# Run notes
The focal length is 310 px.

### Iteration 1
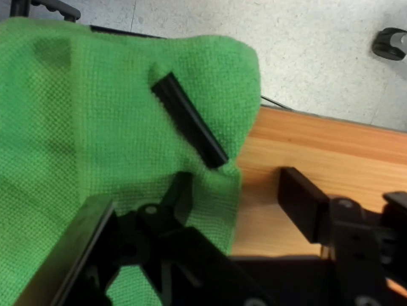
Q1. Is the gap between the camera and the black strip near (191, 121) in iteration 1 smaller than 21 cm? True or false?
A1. true


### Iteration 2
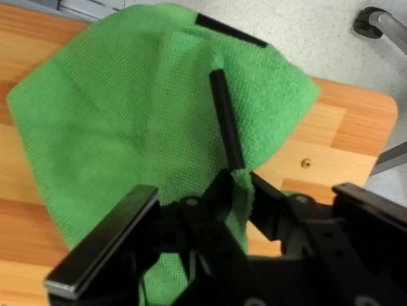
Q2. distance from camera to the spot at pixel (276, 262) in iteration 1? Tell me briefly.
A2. 9.5 cm from the camera.

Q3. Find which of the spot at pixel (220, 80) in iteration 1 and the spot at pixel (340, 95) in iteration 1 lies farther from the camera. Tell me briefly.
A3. the spot at pixel (340, 95) in iteration 1

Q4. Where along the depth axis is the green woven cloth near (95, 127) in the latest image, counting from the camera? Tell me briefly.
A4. About 20.0 cm from the camera.

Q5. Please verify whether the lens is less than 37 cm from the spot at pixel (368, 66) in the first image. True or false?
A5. false

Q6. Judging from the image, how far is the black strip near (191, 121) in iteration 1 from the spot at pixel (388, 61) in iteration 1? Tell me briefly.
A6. About 80.3 cm, straight-line.

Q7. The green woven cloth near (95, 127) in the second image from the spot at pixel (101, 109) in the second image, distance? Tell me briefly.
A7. Roughly 1.3 cm in a straight line.

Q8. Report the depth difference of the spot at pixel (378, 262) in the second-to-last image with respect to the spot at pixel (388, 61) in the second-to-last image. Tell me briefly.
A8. Looks like -69.2 cm.

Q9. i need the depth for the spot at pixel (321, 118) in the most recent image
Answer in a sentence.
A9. It's 22.5 cm away.

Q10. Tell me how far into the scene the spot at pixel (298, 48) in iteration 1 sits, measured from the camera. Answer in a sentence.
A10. It's about 75.3 cm away.

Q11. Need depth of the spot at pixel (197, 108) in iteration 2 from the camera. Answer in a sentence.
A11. I'd estimate 17.8 cm.

